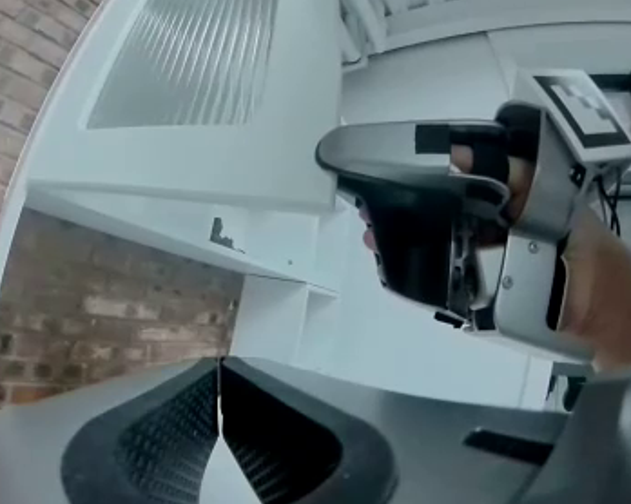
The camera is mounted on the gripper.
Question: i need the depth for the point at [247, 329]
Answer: The picture puts the point at [247, 329] at a depth of 84.0 centimeters.

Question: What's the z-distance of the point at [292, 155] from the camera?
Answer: The picture puts the point at [292, 155] at a depth of 16.9 centimeters.

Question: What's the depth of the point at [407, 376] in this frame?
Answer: The picture puts the point at [407, 376] at a depth of 112.8 centimeters.

